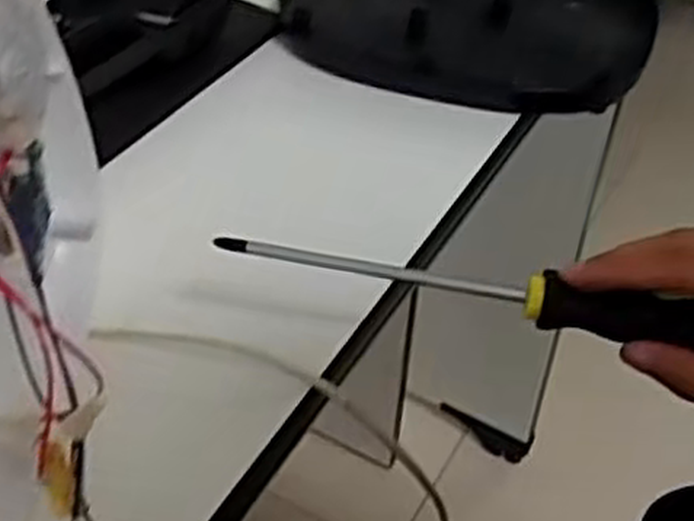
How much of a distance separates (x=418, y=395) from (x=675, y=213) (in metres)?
1.036

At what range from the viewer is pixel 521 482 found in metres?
1.258

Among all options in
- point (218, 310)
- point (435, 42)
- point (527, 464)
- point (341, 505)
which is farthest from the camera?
point (527, 464)

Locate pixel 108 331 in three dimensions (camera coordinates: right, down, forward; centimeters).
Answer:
(-10.1, 3.0, 42.6)

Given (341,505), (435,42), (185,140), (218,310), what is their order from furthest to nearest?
(341,505) > (435,42) > (185,140) > (218,310)

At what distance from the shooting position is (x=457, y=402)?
122.0 centimetres

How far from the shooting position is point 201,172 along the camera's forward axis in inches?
20.70

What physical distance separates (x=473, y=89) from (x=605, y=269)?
0.710ft

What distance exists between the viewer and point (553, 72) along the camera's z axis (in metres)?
0.581

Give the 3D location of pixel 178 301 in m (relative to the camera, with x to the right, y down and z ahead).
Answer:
(-0.074, 0.018, 0.442)

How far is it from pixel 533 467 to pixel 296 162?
81.7cm

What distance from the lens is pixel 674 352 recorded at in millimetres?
375

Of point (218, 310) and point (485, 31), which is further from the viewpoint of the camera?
point (485, 31)

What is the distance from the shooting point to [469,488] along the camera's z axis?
125.7 cm

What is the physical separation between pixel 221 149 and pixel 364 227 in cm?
9.5

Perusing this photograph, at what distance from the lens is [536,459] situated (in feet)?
4.104

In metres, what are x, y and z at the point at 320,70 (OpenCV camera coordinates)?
(-0.015, -0.108, 0.570)

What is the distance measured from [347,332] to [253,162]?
5.23 inches

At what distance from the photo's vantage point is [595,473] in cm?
124.4

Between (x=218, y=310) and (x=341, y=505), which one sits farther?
(x=341, y=505)

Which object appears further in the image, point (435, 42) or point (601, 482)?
point (601, 482)

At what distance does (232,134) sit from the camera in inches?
20.76

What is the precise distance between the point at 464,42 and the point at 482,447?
2.553 feet
